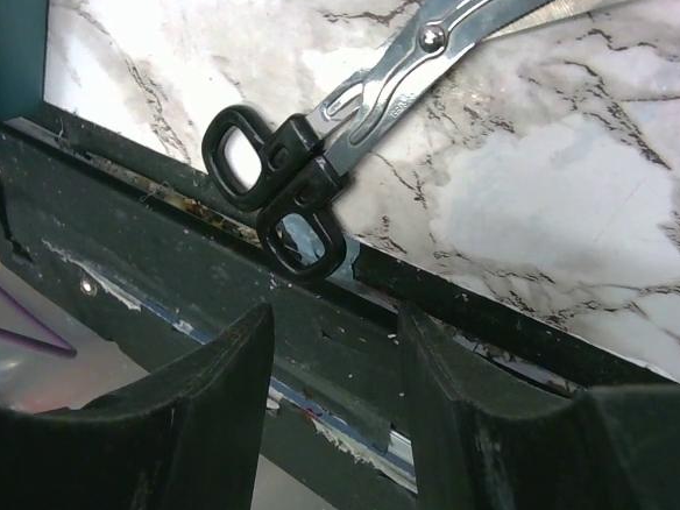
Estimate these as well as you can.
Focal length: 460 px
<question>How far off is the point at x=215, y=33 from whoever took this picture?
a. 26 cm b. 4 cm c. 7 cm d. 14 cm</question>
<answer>d</answer>
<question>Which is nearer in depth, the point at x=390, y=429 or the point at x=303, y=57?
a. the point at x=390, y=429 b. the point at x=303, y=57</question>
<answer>b</answer>
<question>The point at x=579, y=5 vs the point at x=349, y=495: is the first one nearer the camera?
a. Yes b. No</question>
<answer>a</answer>
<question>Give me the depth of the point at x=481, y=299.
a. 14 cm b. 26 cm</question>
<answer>a</answer>
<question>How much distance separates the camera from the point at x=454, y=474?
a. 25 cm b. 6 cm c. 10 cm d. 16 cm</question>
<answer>b</answer>
